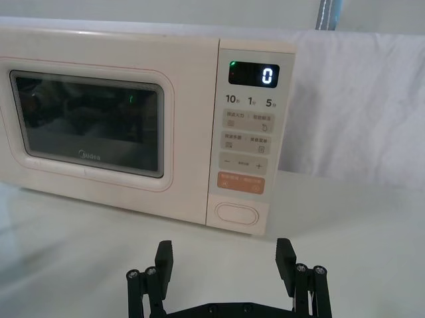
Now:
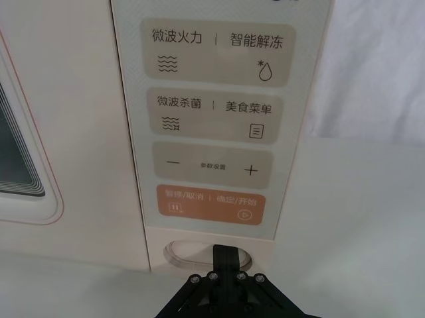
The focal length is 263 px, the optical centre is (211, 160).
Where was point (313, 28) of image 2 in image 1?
[280, 115]
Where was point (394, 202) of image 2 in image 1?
[354, 213]
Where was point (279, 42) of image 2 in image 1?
[269, 118]
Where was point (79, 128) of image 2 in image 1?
[190, 145]
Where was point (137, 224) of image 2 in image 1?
[205, 193]
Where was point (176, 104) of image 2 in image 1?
[231, 137]
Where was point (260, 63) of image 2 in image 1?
[263, 124]
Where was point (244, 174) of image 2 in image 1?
[255, 168]
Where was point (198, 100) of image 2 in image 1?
[240, 136]
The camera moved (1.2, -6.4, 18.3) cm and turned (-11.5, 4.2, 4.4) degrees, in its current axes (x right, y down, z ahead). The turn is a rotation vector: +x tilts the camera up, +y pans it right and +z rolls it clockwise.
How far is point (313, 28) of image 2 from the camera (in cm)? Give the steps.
In image 1: (280, 115)
Lens distortion: small
Corrected for the turn = (280, 115) rotated by (11.5, -4.2, -4.4) degrees = (257, 54)
Disparity in x = 257 - 313 = -56 px
Pixels from centre = 257 - 211 = 46 px
Depth = (focal length * move right - pixels from centre * move ahead) / disparity = (263 * 1.2 - 46 * 18.3) / (-56) = (315.6 - 841.8) / (-56) = -526.2 / (-56) = 9.4 cm
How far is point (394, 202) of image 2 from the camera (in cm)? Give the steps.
In image 1: (354, 213)
Lens distortion: small
Corrected for the turn = (354, 213) rotated by (11.5, -4.2, -4.4) degrees = (329, 149)
Disparity in x = 329 - 394 = -65 px
Pixels from centre = 329 - 211 = 118 px
Depth = (focal length * move right - pixels from centre * move ahead) / disparity = (263 * 1.2 - 118 * 18.3) / (-65) = (315.6 - 2159.4) / (-65) = -1843.8 / (-65) = 28.4 cm
